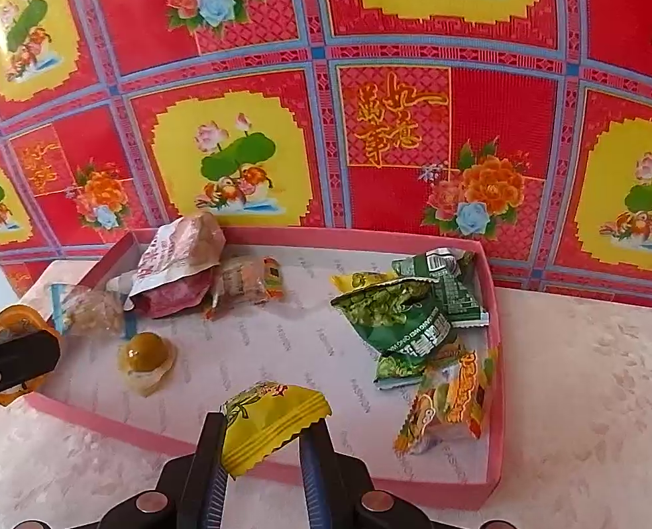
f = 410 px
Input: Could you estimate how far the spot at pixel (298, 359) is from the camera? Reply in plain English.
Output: Maybe 231 millimetres.
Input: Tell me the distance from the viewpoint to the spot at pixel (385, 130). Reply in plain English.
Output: It's about 237 millimetres away.
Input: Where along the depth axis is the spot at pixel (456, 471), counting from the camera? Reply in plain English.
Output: The depth is 167 millimetres.
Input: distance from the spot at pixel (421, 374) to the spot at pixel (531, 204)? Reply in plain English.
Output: Looks like 133 millimetres.
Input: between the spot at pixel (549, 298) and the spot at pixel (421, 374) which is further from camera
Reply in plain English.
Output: Probably the spot at pixel (549, 298).
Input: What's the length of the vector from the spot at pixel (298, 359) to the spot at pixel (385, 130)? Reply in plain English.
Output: It comes to 146 millimetres.
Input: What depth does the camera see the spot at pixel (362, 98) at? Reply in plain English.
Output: Maybe 226 millimetres.
